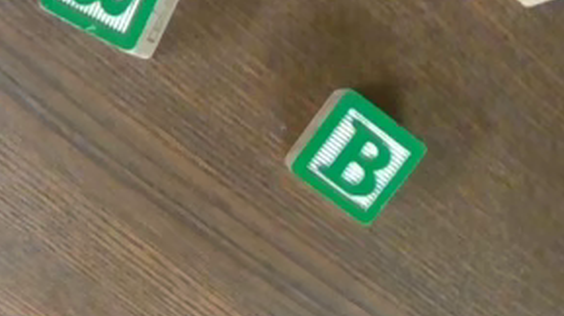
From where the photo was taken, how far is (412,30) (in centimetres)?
21.8

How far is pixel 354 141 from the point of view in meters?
0.190

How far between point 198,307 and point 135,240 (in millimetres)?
33

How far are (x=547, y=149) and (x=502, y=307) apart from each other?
0.058 meters

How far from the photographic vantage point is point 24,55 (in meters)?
0.215

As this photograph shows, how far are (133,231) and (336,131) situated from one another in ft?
0.269

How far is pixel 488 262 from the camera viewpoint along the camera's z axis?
0.225 m

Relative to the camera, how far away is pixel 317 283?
0.735 ft

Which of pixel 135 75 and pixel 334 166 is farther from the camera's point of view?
pixel 135 75

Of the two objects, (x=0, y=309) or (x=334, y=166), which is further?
(x=0, y=309)

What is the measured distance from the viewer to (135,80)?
0.216m

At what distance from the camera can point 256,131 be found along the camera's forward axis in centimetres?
21.9

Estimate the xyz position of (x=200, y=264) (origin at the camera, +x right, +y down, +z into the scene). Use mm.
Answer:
(-29, 38, 222)

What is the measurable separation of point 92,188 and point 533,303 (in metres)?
0.163

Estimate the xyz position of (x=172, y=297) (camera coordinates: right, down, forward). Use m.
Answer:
(-0.039, 0.050, 0.223)

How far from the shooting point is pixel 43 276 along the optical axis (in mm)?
221

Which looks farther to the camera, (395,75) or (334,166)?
(395,75)

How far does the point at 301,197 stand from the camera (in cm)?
22.1

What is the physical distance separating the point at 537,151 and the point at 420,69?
5.0cm

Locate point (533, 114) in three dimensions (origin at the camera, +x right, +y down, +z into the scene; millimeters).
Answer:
(86, -15, 221)

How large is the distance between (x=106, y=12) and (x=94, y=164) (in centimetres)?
5.7
